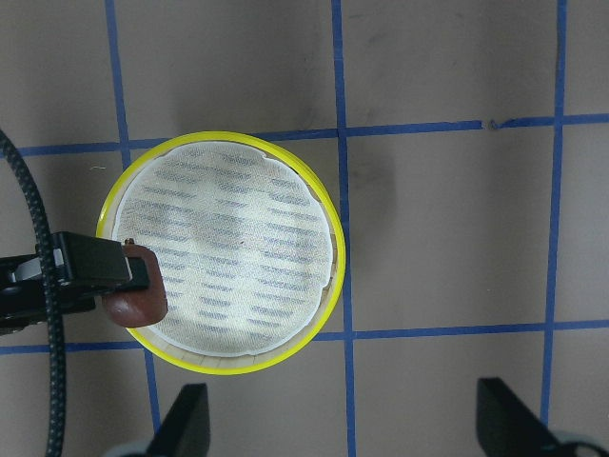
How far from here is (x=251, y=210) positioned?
41.5 cm

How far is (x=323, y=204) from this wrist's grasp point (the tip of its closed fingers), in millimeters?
232

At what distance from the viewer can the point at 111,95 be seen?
1.587 ft

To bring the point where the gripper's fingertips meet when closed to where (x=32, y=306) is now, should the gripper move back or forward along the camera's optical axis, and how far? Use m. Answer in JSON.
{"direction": "forward", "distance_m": 0.085}

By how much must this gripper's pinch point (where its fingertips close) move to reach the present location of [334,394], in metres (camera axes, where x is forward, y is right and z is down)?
(0.381, 0.019, 0.148)

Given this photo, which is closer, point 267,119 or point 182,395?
point 182,395

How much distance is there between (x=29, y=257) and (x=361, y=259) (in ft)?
1.121

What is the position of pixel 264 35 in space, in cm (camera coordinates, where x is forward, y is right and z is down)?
(47.0, -4.9, -20.3)

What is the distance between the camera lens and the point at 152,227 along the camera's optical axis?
0.417 meters

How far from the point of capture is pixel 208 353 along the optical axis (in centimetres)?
43.2

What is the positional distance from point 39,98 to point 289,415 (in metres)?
0.471

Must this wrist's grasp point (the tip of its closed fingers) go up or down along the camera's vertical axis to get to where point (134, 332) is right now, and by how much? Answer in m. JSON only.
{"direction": "down", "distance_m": 0.039}

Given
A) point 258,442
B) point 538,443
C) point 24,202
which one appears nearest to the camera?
point 538,443

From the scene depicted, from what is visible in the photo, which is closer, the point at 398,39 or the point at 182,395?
the point at 182,395

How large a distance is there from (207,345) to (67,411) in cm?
26.5

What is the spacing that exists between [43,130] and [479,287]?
1.734ft

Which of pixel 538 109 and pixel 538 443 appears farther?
pixel 538 109

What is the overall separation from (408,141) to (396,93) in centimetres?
5.3

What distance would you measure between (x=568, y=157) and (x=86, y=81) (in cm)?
53.9

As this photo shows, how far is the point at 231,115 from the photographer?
48.5 cm

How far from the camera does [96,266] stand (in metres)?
0.253

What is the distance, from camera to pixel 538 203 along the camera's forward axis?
1.629ft

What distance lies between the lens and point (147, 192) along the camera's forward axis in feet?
1.347

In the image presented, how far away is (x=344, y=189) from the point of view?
1.633ft

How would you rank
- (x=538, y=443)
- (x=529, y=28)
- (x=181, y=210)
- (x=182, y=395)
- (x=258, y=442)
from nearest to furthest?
(x=538, y=443)
(x=182, y=395)
(x=181, y=210)
(x=529, y=28)
(x=258, y=442)

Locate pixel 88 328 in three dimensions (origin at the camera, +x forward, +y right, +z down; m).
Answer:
(0.531, -0.268, 0.125)

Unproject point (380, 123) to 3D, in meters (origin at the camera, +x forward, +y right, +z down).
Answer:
(0.484, 0.077, -0.113)
